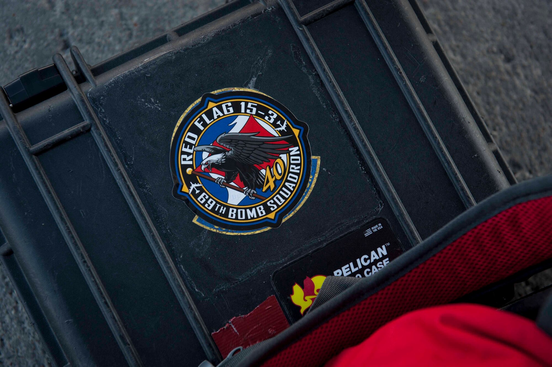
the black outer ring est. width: 100mm
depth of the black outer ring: 386mm
